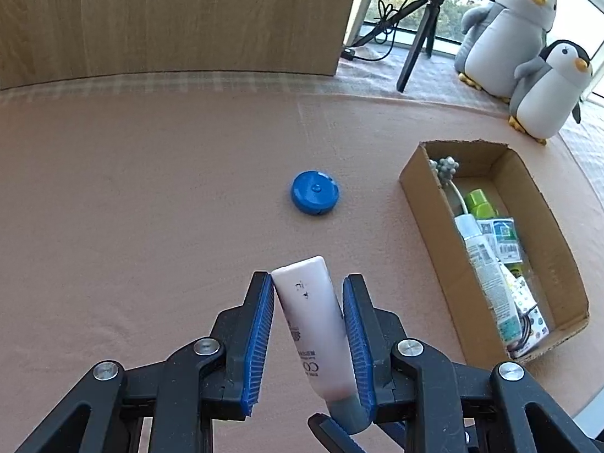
If the robot picked up the pale pink tube and carried it to the cardboard box @ (559, 258), would that object end up farther from the camera or closer to it than where it started?
(a) farther
(b) closer
a
In this wrist-camera image, is the blue round case @ (316, 192) closer to the camera than the pale pink tube or farther from it?
(a) farther
(b) closer
a
State whether the cardboard box @ (559, 258) lies to the right or left of the blue round case @ (316, 192) as seen in the image.
(a) right
(b) left
a
I need the image direction: is the blue round case @ (316, 192) up or down from the pale pink tube in this shot?
(a) up
(b) down
a
To reach the cardboard box @ (559, 258), which way would the pale pink tube need to slide across the image, right or left?
(a) left
(b) right
b
